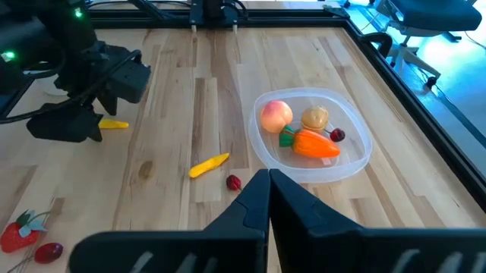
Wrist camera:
What's the distance between the gripper's fingertips and the peach-coloured fruit located at (276,114) (cm)? Round it. Digits only.
30

What's the distance between the gripper's fingertips and the cherry located at (49,251) (cm)? Round it. Digits only.
30

